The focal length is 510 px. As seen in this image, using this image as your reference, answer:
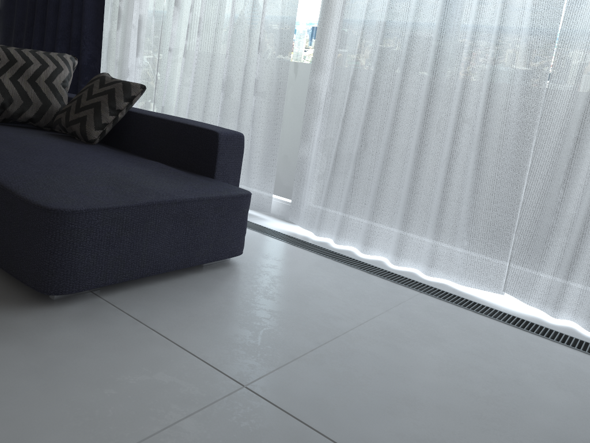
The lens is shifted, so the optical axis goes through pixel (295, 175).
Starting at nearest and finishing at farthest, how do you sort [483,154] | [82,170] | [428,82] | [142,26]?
[82,170] → [483,154] → [428,82] → [142,26]

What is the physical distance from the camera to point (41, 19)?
4.11 m

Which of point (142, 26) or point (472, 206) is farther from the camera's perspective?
point (142, 26)

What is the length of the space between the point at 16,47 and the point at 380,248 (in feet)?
12.2

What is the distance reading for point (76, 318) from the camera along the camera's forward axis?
1.41 metres

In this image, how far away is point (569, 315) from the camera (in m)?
1.94

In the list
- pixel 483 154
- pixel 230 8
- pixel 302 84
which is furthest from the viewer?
pixel 230 8

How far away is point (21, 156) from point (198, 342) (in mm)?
1035

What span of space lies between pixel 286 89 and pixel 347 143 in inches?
20.0

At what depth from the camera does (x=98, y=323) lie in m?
1.40

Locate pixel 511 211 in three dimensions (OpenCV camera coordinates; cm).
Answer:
(87, 14, 204)

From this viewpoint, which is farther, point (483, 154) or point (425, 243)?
point (425, 243)

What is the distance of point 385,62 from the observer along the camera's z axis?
7.64ft

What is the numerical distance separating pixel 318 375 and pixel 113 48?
3133 millimetres

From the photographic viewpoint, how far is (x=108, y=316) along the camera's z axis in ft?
4.75

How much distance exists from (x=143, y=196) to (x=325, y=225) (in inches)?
44.5

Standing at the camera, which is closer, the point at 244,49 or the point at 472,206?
the point at 472,206

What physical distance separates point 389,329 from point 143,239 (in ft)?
2.78

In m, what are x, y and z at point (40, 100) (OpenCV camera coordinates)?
(-1.34, -0.40, 2.67)

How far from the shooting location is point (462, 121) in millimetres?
2137

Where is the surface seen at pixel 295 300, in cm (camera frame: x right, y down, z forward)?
(0, 43, 177)

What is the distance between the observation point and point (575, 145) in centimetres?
185

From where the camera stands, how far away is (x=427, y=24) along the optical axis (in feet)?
7.39
